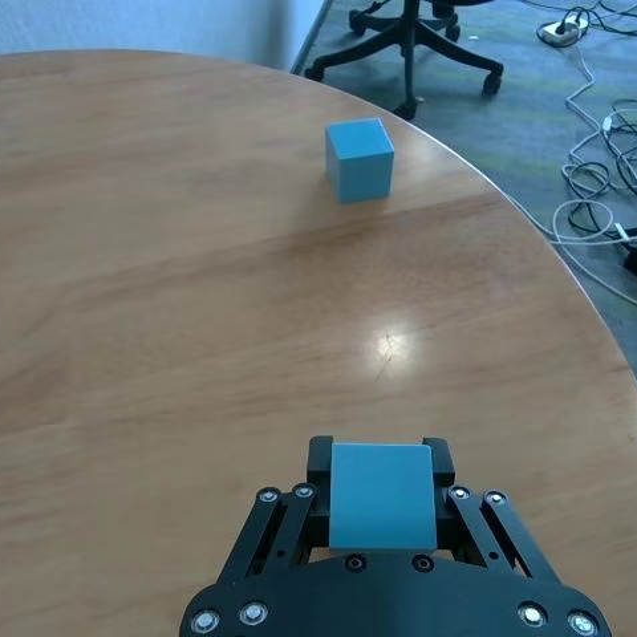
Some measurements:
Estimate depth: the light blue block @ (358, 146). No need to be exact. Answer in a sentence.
The picture puts the light blue block @ (358, 146) at a depth of 268 millimetres.

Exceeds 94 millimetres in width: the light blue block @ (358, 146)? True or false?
false

